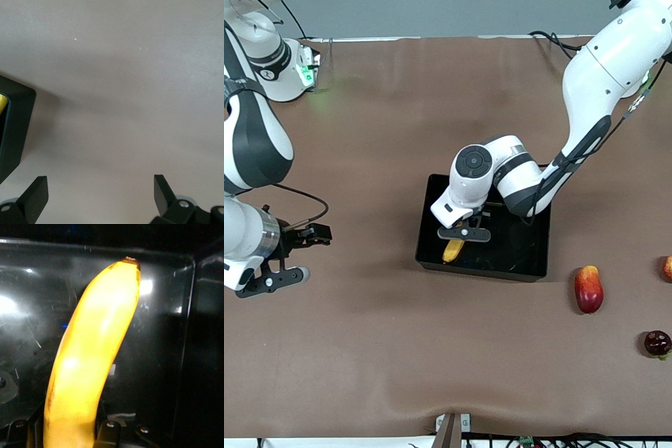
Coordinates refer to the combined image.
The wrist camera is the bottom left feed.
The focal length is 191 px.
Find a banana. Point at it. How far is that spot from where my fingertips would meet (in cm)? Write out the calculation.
Where the fingertips would meet: at (71, 415), depth ≈ 16.4 cm
Banana: at (92, 356), depth ≈ 10.9 cm
Forward = object depth − fingertip depth = 10.9 − 16.4 = -5.5 cm
Right of the fingertips ≈ 1.5 cm
Down from the fingertips ≈ -5.5 cm
Straight-line distance = √(forward² + right² + down²) = √((-5.5)² + 1.5² + (-5.5)²) = 7.9 cm
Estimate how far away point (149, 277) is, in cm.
14.7
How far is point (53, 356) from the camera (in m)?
0.152
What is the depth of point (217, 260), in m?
0.131
